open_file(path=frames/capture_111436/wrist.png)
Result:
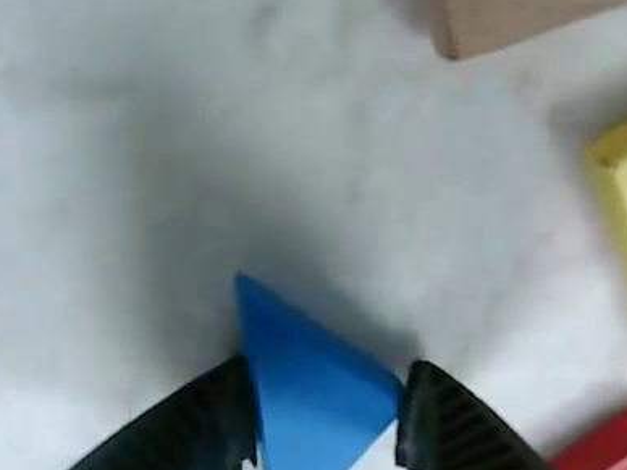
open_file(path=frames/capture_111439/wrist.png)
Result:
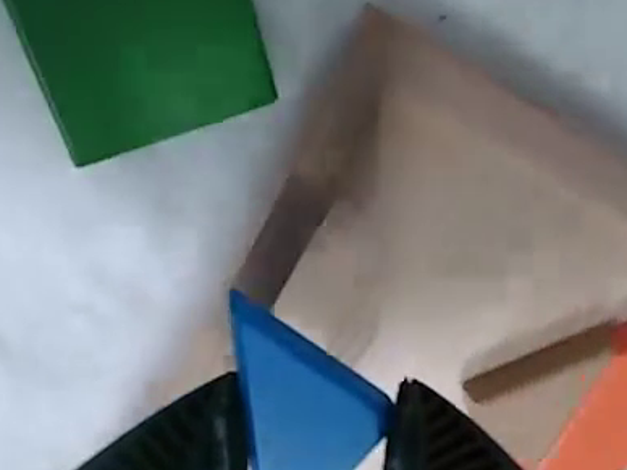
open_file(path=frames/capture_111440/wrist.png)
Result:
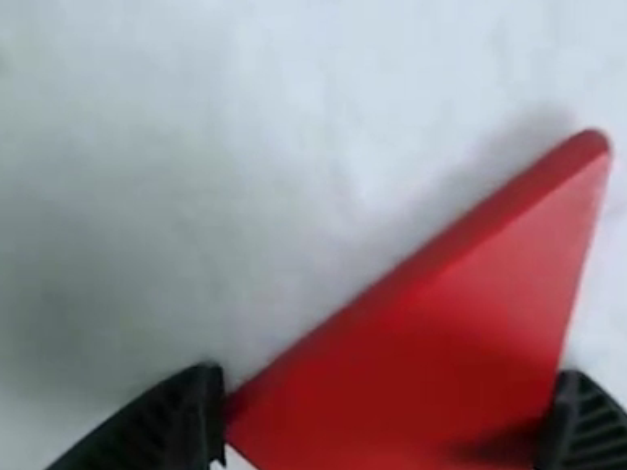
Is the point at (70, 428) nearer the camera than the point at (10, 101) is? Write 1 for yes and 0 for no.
0
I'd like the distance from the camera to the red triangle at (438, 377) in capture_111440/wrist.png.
11.8 centimetres
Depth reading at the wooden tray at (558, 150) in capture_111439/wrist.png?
14.7 centimetres
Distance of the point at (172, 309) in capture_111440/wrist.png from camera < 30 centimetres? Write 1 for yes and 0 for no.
1
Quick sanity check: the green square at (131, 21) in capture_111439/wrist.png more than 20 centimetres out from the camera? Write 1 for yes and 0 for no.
0
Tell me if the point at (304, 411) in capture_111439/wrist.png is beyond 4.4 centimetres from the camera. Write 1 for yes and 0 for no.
1
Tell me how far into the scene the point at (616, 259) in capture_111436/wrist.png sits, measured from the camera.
11.9 centimetres
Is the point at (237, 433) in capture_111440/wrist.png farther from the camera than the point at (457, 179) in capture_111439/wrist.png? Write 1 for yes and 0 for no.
0
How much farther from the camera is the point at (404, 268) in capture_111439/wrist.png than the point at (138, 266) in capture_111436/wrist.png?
4.1 centimetres
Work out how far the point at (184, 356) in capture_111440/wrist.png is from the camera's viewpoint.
12.3 centimetres
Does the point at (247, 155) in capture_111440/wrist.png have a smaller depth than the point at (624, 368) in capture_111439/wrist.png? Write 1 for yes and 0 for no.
1
